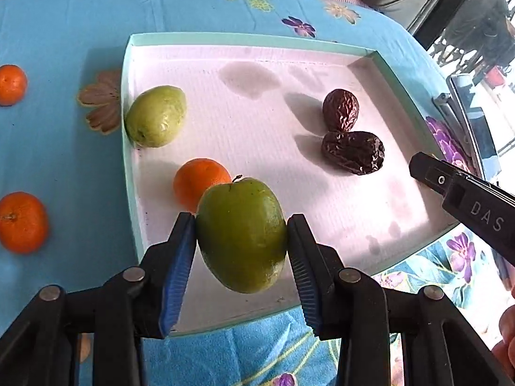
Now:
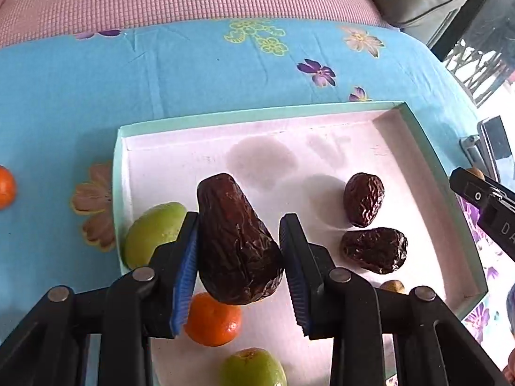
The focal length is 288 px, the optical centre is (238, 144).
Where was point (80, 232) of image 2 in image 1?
[84, 120]
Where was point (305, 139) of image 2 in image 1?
[287, 68]
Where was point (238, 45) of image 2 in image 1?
[231, 1]
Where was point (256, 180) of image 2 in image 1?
[244, 90]
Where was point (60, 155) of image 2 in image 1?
[71, 65]
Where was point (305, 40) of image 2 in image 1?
[289, 4]
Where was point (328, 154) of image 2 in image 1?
[307, 81]
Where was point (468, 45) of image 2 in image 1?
[449, 43]
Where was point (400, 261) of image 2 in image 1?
[378, 159]
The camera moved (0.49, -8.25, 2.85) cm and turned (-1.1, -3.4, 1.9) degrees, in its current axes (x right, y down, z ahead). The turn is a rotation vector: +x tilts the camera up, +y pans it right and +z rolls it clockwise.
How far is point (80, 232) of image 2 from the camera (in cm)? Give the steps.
In image 1: (84, 120)
Lens distortion: too large to triangulate
Depth by eye ≈ 17.9 cm
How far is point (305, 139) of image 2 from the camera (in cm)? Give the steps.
In image 1: (287, 68)
Lens distortion: small
Corrected for the turn = (287, 68) rotated by (1.1, 3.4, -1.9) degrees = (302, 59)
Disparity in y = 59 − 139 = -80 px
Pixels from centre = 59 − 144 = -85 px
Depth = (focal length × move down − pixels from centre × move ahead) ÷ disparity = (288 × (-8.25) − (-85) × 2.85) ÷ (-80) = (-2376 − (-242.25)) ÷ (-80) = -2133.75 ÷ (-80) = 26.7 cm
